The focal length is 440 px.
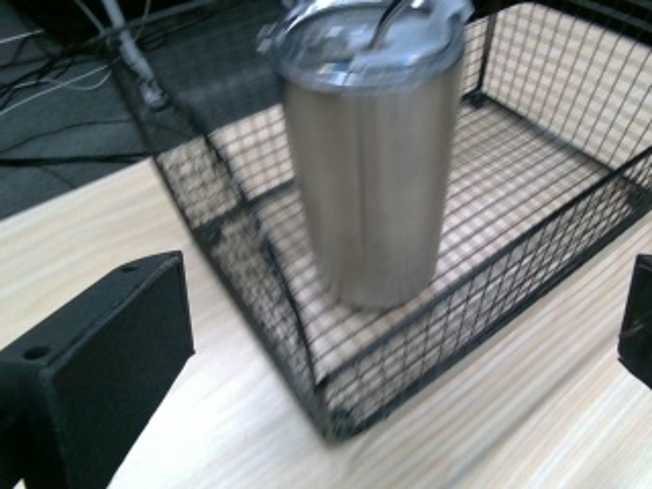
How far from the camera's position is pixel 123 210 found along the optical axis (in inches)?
15.40

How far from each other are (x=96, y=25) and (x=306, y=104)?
1.998 meters

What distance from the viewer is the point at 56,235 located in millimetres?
380

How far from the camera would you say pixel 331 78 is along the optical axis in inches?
6.91

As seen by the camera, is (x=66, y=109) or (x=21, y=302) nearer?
(x=21, y=302)

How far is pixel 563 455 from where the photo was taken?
0.231 m

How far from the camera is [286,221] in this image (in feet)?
1.190

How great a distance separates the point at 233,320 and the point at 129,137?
56.36 inches

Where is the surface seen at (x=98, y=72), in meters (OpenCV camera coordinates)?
(-0.905, -0.691, 1.835)

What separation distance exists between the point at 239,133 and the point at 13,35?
6.618ft

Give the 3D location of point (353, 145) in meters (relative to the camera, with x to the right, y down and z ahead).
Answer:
(0.013, -0.044, 0.195)

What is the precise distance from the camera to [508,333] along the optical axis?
0.280 metres

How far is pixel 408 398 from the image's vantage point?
0.259m

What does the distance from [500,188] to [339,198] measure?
0.201 meters

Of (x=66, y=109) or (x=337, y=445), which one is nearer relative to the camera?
(x=337, y=445)

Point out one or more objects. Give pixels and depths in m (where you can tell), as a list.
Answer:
- mesh [563,214]
- tumbler [371,161]: 0.200 m

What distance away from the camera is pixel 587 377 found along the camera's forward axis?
0.256 m

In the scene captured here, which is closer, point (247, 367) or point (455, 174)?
point (247, 367)
